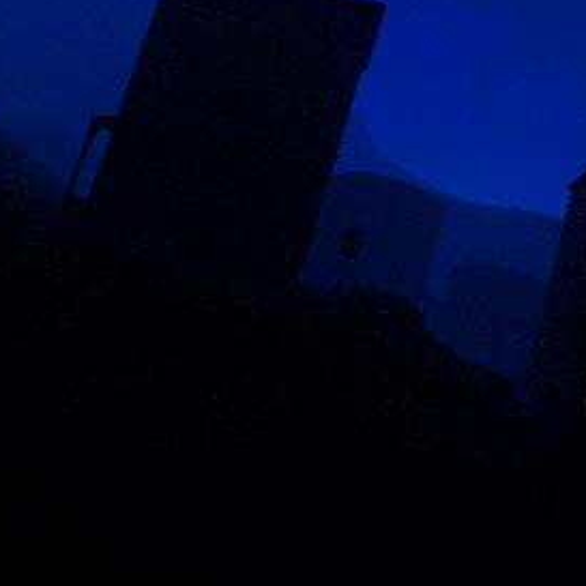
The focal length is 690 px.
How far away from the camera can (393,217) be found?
173 ft

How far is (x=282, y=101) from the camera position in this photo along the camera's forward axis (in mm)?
24623

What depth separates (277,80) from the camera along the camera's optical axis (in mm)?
24642

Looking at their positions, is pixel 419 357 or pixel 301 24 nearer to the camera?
pixel 419 357

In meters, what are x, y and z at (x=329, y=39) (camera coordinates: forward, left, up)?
(24.54, -1.34, 9.39)

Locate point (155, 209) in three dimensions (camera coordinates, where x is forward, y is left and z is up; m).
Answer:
(24.93, 4.97, 3.00)

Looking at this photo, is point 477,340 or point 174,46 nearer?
point 174,46

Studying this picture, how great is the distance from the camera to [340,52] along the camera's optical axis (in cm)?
2455

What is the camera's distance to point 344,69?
80.6 feet

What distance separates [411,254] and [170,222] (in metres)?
31.3

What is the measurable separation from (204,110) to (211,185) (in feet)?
9.23

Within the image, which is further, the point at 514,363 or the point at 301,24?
the point at 514,363

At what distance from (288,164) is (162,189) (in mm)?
4687

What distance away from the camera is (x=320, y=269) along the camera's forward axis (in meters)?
52.5

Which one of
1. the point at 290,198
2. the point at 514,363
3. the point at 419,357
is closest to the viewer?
the point at 419,357

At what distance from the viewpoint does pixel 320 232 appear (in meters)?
56.8

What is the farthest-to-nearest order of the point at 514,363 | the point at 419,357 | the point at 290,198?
the point at 514,363 > the point at 290,198 > the point at 419,357

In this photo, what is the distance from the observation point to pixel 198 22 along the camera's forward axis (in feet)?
80.8

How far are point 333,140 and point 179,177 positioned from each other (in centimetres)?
580

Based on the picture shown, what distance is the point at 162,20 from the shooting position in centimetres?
2467

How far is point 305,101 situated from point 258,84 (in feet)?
6.16

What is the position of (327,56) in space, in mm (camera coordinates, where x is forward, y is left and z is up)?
(24565, -1259, 8719)

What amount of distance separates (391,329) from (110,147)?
11983 mm
